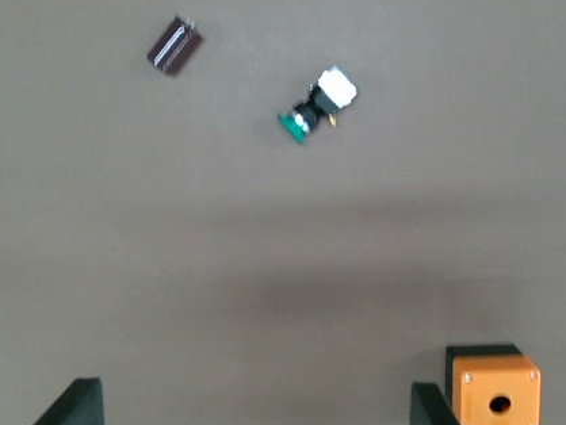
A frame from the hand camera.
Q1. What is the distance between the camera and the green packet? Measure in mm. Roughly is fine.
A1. This photo doesn't show any green packet.

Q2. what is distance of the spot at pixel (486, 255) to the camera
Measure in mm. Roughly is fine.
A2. I'd say 549 millimetres.

